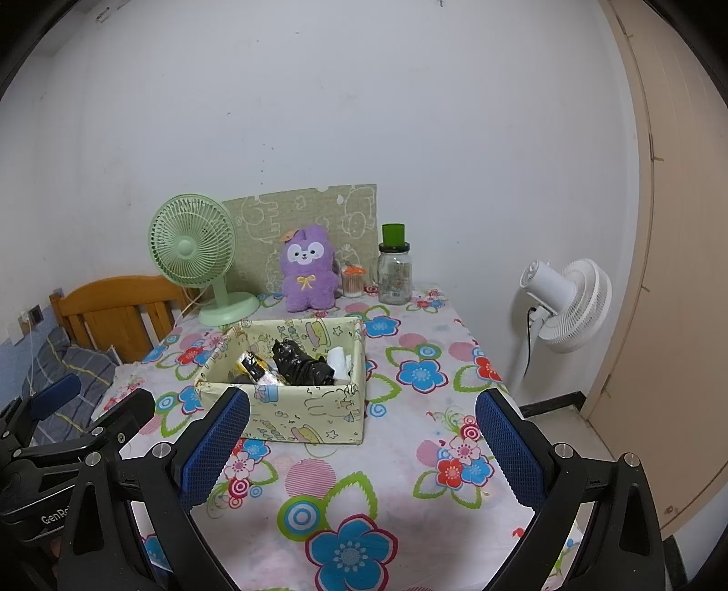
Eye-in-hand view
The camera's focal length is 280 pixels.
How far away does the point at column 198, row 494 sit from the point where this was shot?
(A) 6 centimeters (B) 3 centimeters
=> A
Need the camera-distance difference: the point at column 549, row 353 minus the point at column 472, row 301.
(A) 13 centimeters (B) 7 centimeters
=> A
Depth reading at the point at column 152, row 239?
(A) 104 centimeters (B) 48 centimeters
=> B
